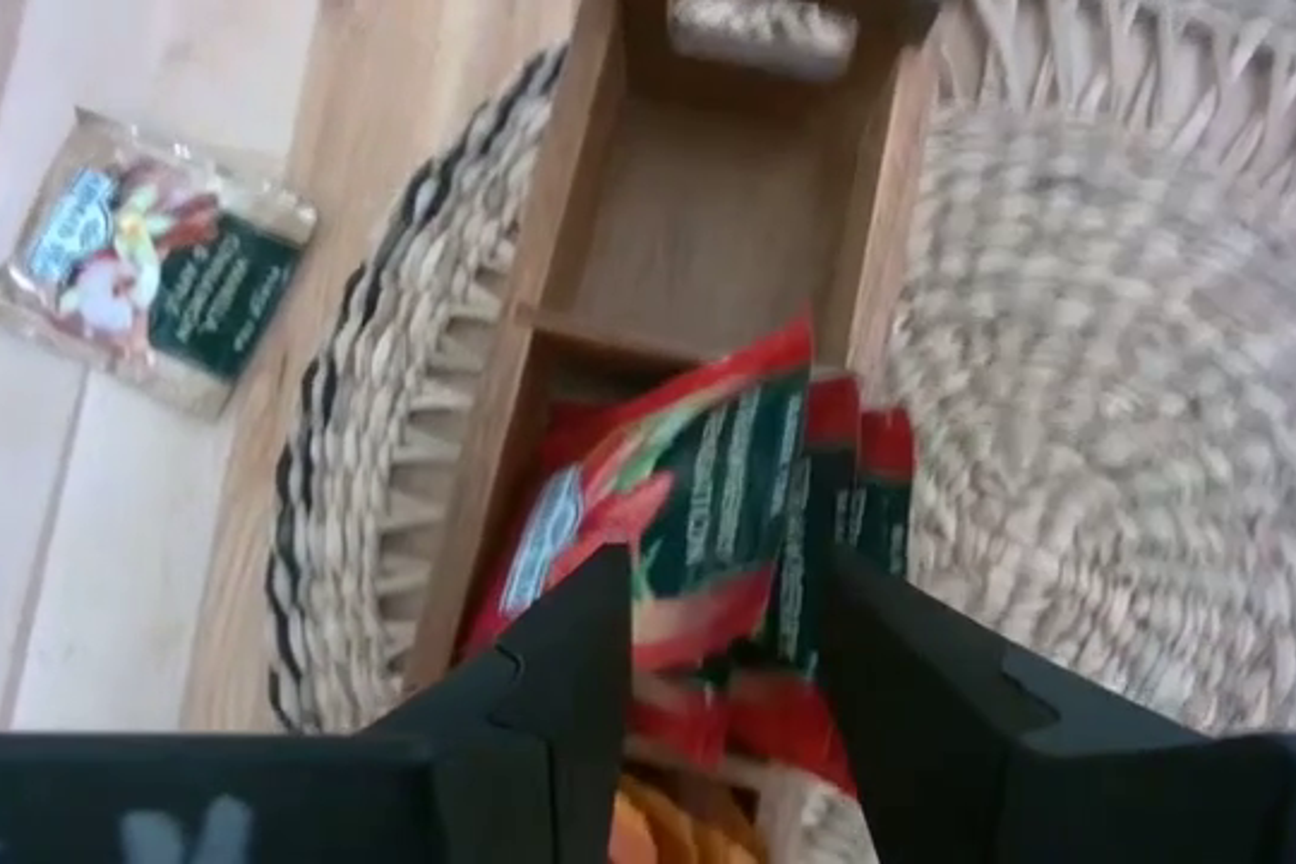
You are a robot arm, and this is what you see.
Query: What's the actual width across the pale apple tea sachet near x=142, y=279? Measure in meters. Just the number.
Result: 0.073
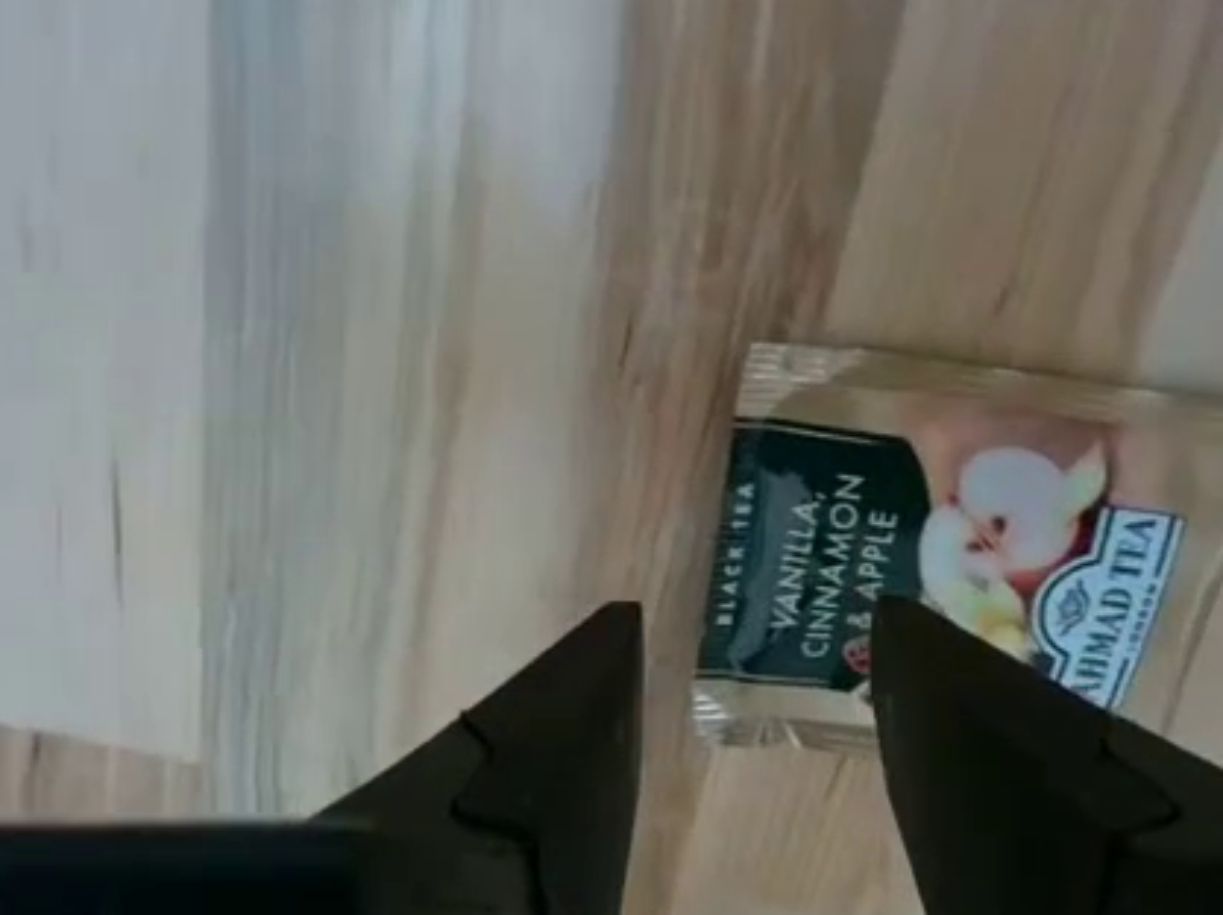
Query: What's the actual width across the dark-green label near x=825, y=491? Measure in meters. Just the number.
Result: 0.030
